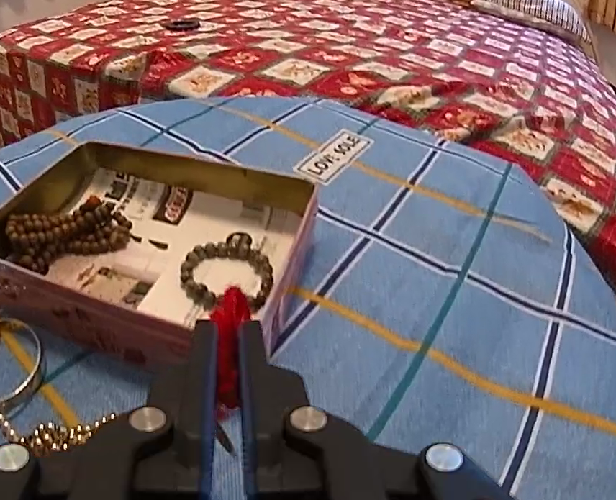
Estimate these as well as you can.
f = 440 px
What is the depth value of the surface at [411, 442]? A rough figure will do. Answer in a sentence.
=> The distance between the lens and the surface at [411, 442] is 0.20 metres.
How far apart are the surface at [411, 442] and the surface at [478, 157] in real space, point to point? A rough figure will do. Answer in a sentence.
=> Taking depth into account, the surface at [411, 442] and the surface at [478, 157] are 0.32 metres apart.
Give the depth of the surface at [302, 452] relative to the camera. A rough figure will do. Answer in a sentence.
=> From the viewpoint of this photo, the surface at [302, 452] is 0.07 metres away.
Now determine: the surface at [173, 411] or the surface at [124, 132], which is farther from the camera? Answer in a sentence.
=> Of the surface at [173, 411] and the surface at [124, 132], the one sitting further away is the surface at [124, 132].
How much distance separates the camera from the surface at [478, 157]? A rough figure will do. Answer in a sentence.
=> The surface at [478, 157] appears at a camera distance of 0.43 metres.
